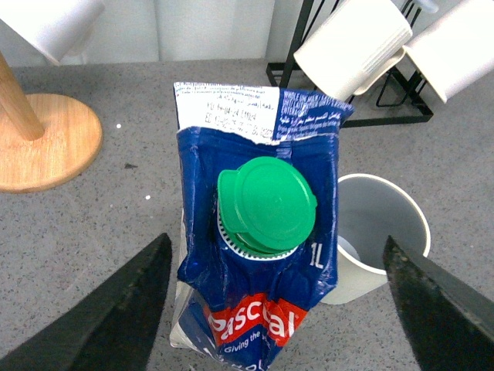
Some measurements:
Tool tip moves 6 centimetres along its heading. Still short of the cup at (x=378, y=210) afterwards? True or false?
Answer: True
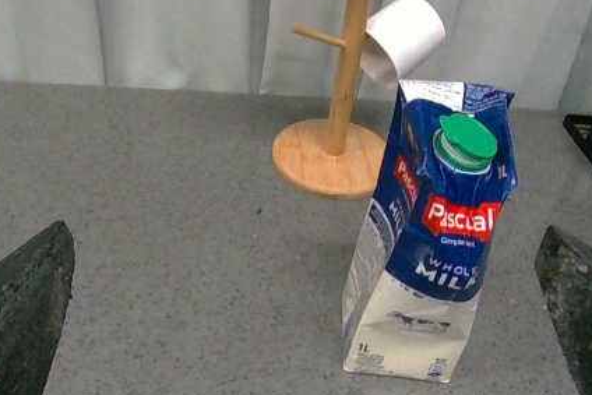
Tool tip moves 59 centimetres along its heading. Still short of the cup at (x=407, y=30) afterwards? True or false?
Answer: False
